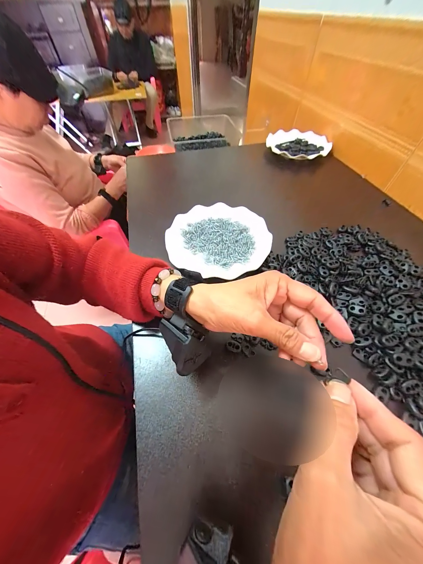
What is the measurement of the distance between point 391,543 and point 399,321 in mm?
250

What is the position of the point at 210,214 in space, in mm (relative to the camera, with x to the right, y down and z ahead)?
(-2, -133, 400)

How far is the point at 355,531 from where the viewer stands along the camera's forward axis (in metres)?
0.091

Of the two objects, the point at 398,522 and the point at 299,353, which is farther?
the point at 299,353

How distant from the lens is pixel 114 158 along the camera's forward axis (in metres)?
0.836

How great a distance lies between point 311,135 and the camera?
584mm

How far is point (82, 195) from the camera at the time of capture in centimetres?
76.1

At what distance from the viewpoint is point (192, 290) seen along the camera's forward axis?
20.4cm

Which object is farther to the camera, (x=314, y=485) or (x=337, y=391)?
(x=337, y=391)

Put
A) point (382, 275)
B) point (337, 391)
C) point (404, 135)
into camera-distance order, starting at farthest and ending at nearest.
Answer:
1. point (404, 135)
2. point (382, 275)
3. point (337, 391)

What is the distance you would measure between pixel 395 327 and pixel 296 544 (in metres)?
0.265

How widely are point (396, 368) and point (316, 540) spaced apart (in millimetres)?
227

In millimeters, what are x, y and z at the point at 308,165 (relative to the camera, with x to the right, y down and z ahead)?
(266, -321, 556)

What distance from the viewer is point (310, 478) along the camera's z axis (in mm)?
105

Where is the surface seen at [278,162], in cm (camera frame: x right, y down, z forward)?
(18.8, -33.8, 57.3)

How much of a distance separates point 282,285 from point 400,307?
0.219 meters

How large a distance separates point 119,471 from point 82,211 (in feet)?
2.376

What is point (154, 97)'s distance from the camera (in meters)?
2.004

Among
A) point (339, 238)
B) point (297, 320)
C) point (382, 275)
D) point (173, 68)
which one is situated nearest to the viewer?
point (297, 320)

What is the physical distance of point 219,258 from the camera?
34.3cm

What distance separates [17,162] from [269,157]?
70.4 centimetres

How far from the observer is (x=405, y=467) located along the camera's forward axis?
0.106m

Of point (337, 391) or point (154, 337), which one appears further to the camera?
point (154, 337)
